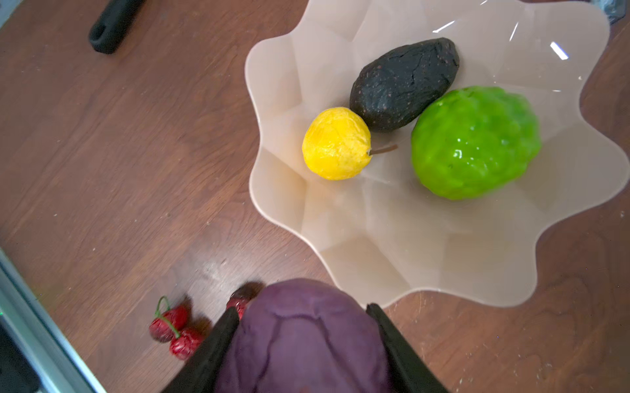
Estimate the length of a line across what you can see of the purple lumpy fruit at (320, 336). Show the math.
Physical size ≈ 4.7 cm
Opposite edges: (234, 336), (379, 336)
Apparent size = 379 - 234 = 145 px
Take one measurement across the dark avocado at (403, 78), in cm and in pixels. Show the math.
Physical size ≈ 4.9 cm
Opposite edges: (383, 54), (427, 105)
Apparent size = √((427 - 383)² + (105 - 54)²) = 67 px
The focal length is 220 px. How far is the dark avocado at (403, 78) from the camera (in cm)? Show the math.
Distance from the camera = focal length × physical size / apparent size = 220 × 4.9 / 67 = 16.1 cm
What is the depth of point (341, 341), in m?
0.07
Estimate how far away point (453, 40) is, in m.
0.18
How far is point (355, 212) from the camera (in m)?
0.20
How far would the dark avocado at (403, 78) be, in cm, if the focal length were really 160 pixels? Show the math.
Distance from the camera = focal length × physical size / apparent size = 160 × 4.9 / 67 = 11.7 cm
